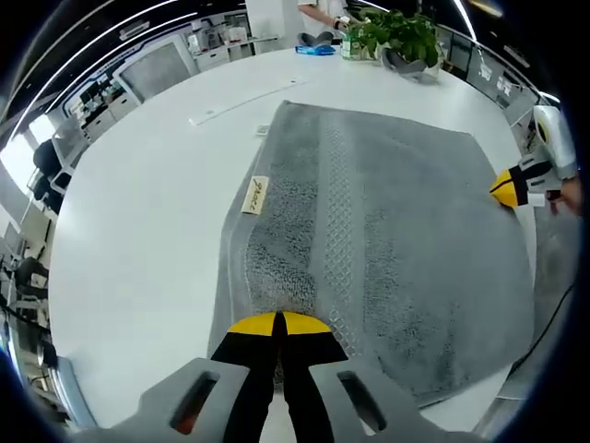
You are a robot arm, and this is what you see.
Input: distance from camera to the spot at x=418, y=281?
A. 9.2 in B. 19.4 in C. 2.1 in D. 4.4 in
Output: D
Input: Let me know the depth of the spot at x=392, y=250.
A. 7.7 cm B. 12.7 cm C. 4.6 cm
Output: B
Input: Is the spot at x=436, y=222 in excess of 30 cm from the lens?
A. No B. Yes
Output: A
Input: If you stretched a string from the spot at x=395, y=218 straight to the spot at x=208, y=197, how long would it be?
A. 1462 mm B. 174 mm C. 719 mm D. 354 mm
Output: B
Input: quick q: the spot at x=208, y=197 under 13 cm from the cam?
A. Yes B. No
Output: B
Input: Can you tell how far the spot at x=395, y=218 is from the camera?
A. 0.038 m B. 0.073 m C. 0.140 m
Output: C
